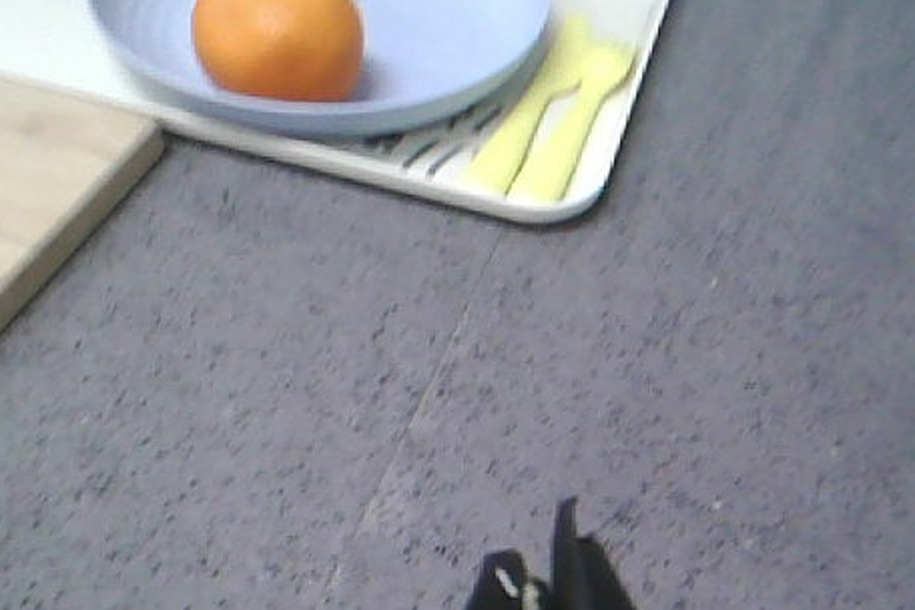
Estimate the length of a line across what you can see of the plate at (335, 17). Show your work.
Actual size ≈ 21.5 cm
Opposite edges: (97, 17), (548, 17)
Size in pixels = 548 − 97 = 451 px
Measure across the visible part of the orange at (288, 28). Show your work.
Actual size ≈ 7.3 cm
Opposite edges: (191, 28), (362, 28)
Size in pixels = 362 − 191 = 171 px
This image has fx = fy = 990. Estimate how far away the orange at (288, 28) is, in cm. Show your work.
Distance from the camera = focal length × actual size ÷ size in pixels = 990 × 7.3 ÷ 171 = 42.3 cm
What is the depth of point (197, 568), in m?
0.307
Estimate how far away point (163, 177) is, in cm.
43.5
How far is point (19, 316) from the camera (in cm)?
37.4
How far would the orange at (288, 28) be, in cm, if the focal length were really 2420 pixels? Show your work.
Distance from the camera = focal length × actual size ÷ size in pixels = 2420 × 7.3 ÷ 171 = 103.3 cm
